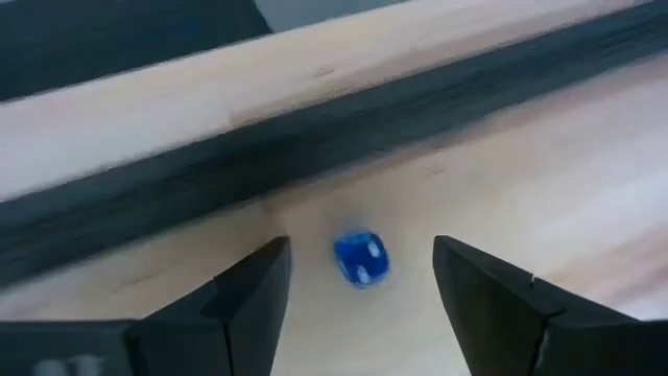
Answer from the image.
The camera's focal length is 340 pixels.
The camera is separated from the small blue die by 11 centimeters.
